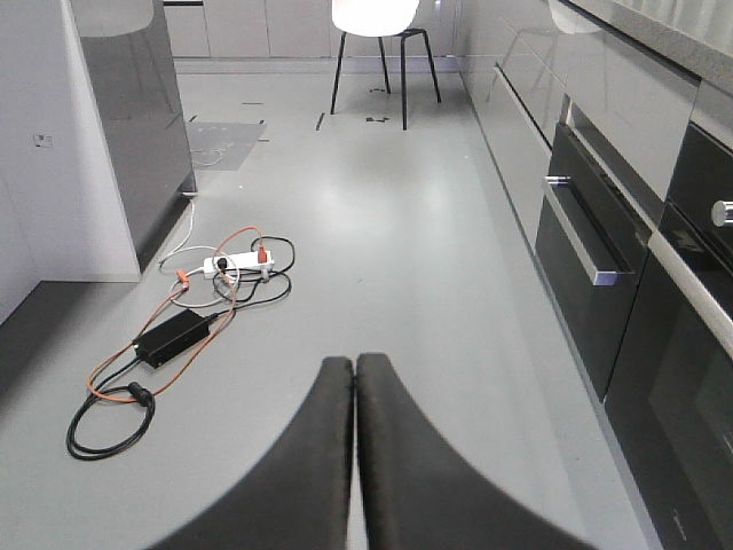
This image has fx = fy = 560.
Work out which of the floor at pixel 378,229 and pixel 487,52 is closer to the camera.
The floor at pixel 378,229.
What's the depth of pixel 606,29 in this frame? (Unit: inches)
43.7 in.
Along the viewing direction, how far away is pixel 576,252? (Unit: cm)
131.3 cm.
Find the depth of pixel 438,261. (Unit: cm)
184.9 cm.
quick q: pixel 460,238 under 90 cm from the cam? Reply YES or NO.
NO.
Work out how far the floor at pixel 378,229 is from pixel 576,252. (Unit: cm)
84.4 cm.
